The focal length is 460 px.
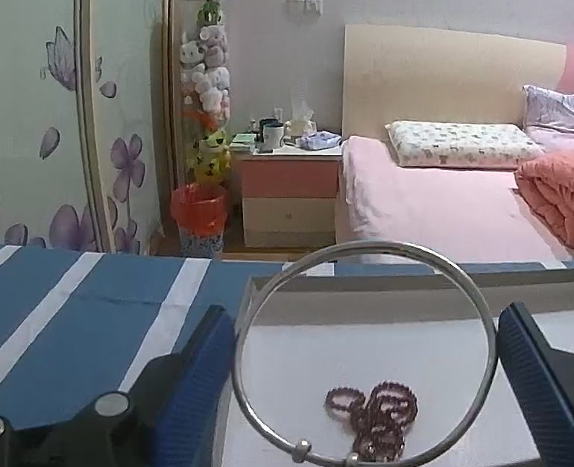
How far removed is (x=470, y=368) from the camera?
31.2 cm

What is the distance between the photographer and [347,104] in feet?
6.988

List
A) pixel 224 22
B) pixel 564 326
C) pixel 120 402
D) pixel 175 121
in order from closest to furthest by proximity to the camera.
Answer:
pixel 120 402, pixel 564 326, pixel 224 22, pixel 175 121

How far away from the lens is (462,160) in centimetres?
175.8

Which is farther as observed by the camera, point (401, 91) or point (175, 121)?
point (175, 121)

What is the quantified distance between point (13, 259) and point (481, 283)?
51.8 centimetres

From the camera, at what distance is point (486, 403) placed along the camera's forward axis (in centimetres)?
27.7

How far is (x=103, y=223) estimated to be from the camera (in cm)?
157.3

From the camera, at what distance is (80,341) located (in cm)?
35.5

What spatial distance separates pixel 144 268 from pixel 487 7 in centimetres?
220.0

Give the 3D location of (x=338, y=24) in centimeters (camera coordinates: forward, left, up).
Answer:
(205.2, -22.2, 100.9)

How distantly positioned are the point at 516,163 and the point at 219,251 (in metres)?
1.361

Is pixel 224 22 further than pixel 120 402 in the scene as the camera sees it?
Yes

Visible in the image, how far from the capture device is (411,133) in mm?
1916

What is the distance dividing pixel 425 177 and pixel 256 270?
52.34 inches

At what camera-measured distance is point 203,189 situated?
2100 millimetres

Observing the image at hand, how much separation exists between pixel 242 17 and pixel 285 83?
1.314 ft

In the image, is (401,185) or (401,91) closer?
(401,185)

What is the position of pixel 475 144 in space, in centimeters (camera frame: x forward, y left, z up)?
(179.0, -78.6, 37.3)

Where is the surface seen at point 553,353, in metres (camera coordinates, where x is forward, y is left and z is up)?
(0.084, -0.055, -0.027)

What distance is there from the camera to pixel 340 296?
38.5 cm

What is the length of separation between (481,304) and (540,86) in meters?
2.363

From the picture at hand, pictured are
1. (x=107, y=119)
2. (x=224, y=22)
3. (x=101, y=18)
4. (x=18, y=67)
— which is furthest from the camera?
(x=224, y=22)
